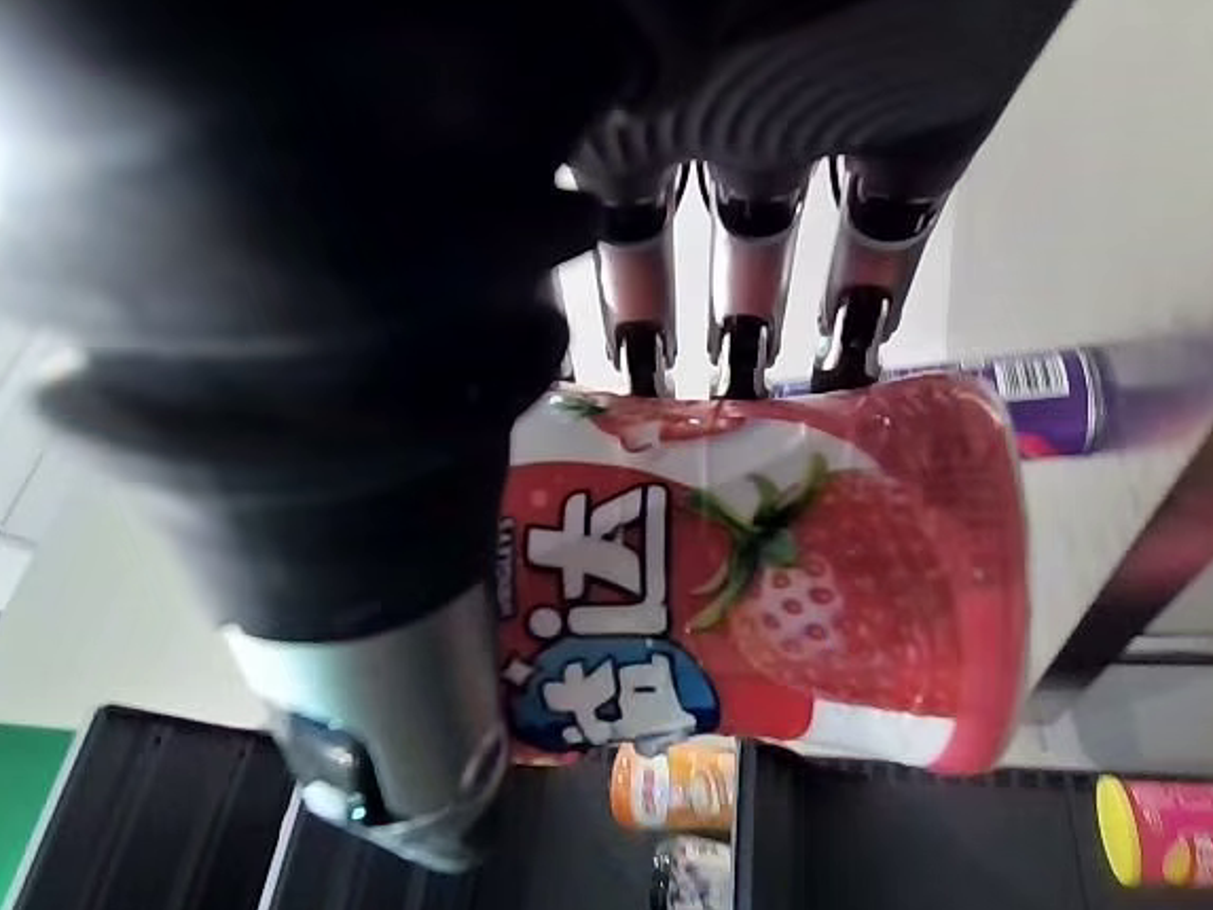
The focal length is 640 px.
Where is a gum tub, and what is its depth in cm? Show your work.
Location: (769, 578)
Edges: (763, 401), (763, 739)
Span in pixels = 739 - 401 = 338 px
Physical span ≈ 5.5 cm
Depth = focal length · physical span / span in pixels = 640 · 5.5 / 338 = 10.4 cm
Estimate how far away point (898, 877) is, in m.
0.664
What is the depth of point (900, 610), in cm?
9.6
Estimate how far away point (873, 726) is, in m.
0.098
